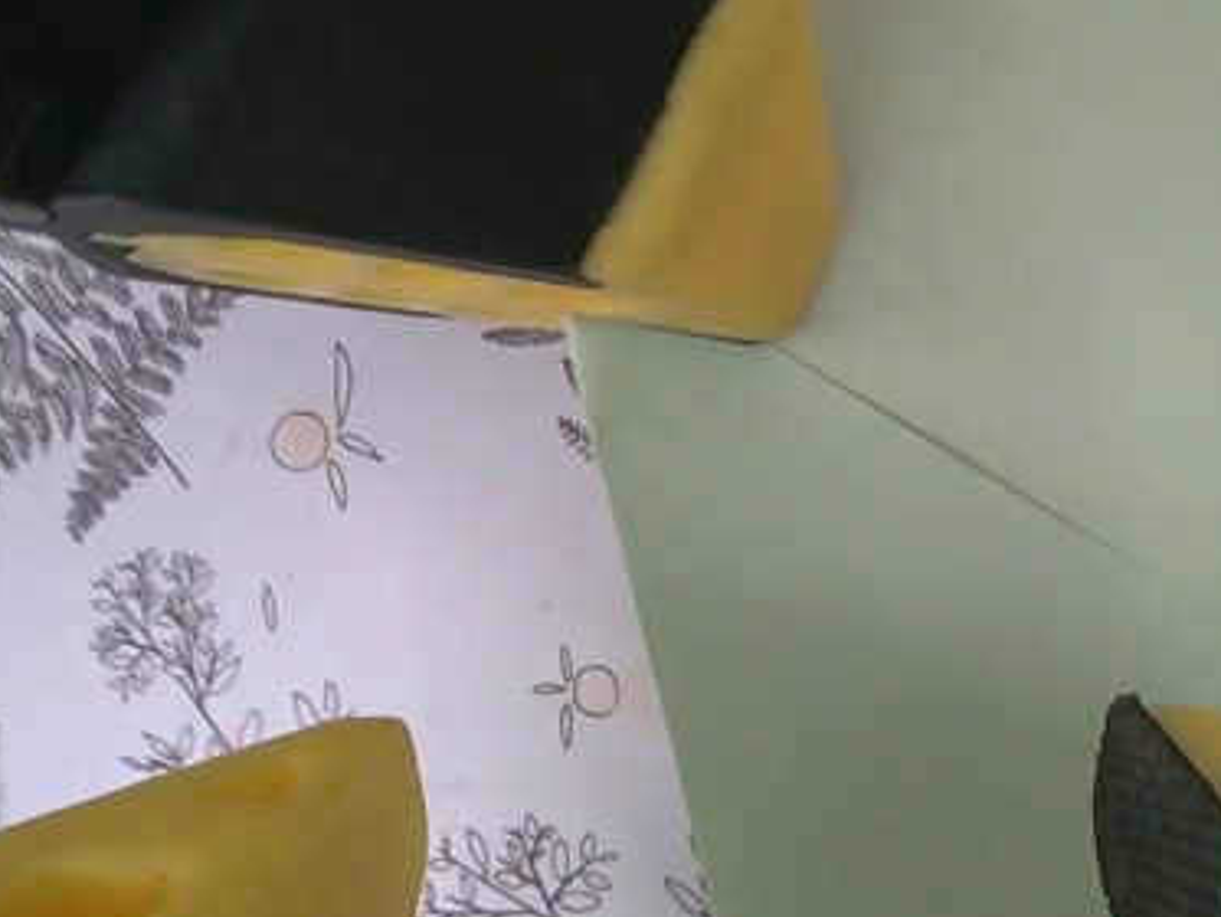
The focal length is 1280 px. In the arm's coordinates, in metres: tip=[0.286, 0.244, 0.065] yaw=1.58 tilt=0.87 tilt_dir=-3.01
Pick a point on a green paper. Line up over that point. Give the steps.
Green paper: pixel (892, 646)
Spot straight below the gripper: (837, 796)
Offset right in the image ~ 0.007 m
Offset up in the image ~ 0.016 m
Image right, in the arm's axes = (cos(yaw), sin(yaw)) = (cos(1.58), sin(1.58)) = (-0.009, 1.000)
Image up, in the arm's axes = (-sin(yaw), cos(yaw)) = (-1.000, -0.009)
Move = offset right * image right + offset up * image up = 0.007 * (-0.009, 1.000) + 0.016 * (-1.000, -0.009) = (-0.016, 0.007) m
Target = tip + move = (0.286, 0.244) + (-0.016, 0.007) = (0.270, 0.251) m
Distance to move = sqrt((-0.016)**2 + 0.007**2) = 0.017 m
Lined up before the move (within 0.02 m)? 0.017 < 0.02, so yes
